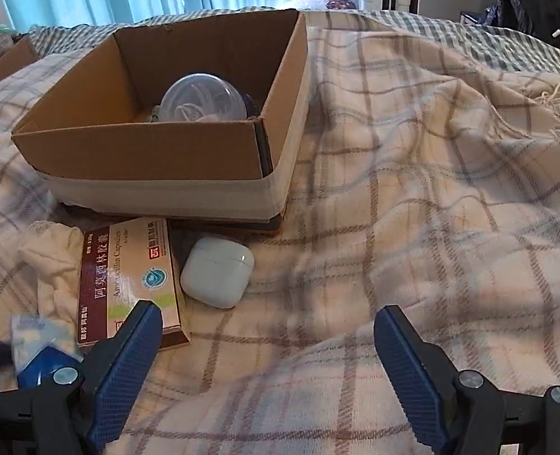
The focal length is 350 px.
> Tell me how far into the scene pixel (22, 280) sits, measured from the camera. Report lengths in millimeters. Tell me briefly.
226 millimeters or so.
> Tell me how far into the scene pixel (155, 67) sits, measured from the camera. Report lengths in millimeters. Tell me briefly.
347 millimeters or so.
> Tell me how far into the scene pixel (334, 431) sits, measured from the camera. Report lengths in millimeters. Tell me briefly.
130 millimeters or so.
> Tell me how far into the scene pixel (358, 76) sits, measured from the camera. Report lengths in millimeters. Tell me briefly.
360 millimeters or so.
